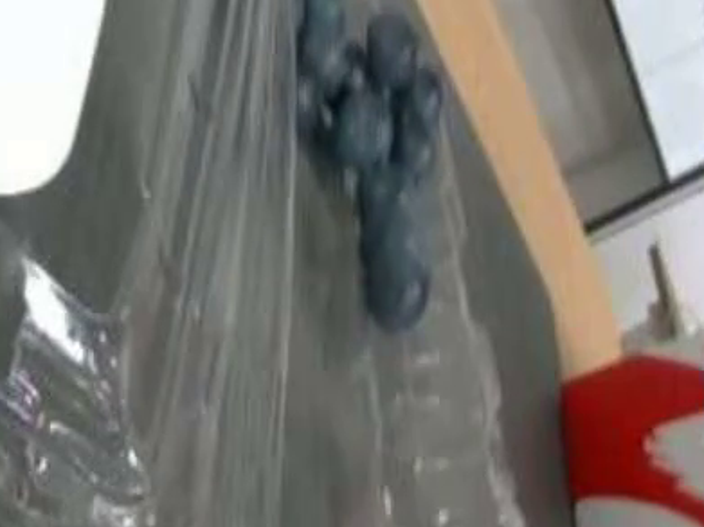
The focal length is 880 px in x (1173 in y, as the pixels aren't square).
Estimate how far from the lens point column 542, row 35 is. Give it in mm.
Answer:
Around 3213 mm.
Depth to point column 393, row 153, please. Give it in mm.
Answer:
Around 272 mm.
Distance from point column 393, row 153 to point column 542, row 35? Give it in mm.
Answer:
Around 3064 mm.
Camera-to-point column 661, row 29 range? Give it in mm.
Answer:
Around 2825 mm.
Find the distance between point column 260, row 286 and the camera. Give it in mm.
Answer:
Around 205 mm.
